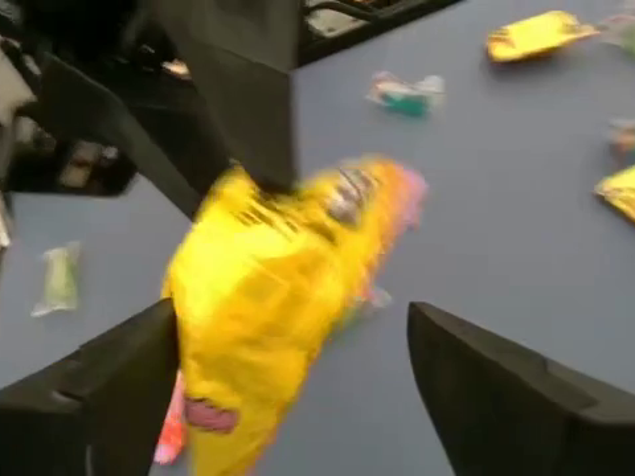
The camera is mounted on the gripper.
<question>How far must the end effector travel sideways and vertically to aim directly at the yellow packet seen at column 274, row 263?</question>
<answer>Needs 0.7 cm left and 2.1 cm up to point at the yellow packet seen at column 274, row 263.</answer>
<question>Distance of the yellow packet seen at column 274, row 263 from the lens?</question>
<answer>Approximately 8.5 cm.</answer>
